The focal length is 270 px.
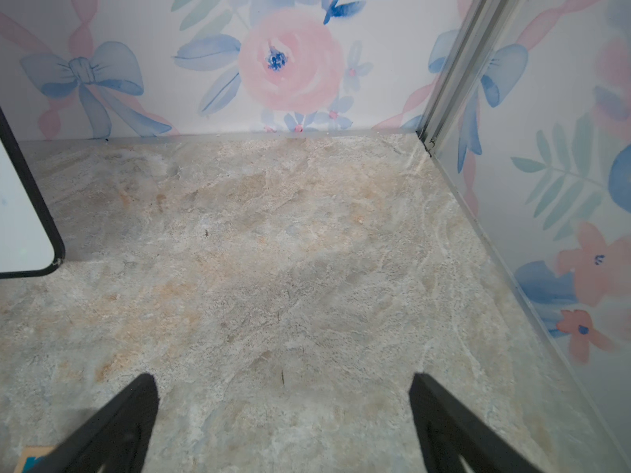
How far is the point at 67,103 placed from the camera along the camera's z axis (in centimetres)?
32.9

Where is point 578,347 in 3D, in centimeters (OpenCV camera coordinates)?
(25.1, 10.0, 28.4)

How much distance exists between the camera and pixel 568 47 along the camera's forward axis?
276 mm

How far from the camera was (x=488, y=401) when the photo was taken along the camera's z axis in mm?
229

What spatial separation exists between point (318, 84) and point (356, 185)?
0.15 m

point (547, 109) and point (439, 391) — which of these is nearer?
point (439, 391)

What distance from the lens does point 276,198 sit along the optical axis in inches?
12.81

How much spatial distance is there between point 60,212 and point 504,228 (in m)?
0.53

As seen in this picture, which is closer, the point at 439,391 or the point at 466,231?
the point at 439,391

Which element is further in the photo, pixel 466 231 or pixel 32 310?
pixel 466 231

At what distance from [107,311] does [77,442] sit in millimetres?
215

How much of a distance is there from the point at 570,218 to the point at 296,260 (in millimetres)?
270

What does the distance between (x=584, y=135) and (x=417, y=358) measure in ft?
0.80

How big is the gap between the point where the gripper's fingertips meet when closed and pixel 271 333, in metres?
0.15

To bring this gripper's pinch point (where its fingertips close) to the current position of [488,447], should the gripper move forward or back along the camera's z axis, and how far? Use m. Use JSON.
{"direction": "back", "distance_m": 0.029}

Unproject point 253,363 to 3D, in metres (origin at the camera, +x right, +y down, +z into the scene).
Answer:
(-0.054, 0.100, 0.220)

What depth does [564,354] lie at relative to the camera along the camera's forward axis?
0.962 feet

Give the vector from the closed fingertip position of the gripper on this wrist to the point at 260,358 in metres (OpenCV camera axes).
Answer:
(-0.039, 0.047, 0.128)

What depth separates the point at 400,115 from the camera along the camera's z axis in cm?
43.8

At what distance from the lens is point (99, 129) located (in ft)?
1.19

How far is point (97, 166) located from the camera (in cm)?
32.1

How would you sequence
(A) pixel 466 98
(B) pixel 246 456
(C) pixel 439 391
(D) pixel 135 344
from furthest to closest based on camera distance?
(A) pixel 466 98 > (D) pixel 135 344 > (B) pixel 246 456 > (C) pixel 439 391

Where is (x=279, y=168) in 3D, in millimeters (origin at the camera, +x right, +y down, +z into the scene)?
(-51, -85, 355)

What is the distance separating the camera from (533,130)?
1.030 feet

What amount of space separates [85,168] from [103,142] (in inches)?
2.16

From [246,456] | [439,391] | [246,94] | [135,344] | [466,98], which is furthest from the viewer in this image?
[466,98]

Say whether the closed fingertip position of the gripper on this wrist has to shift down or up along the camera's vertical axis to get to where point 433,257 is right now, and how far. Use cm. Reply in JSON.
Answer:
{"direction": "up", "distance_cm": 2.9}
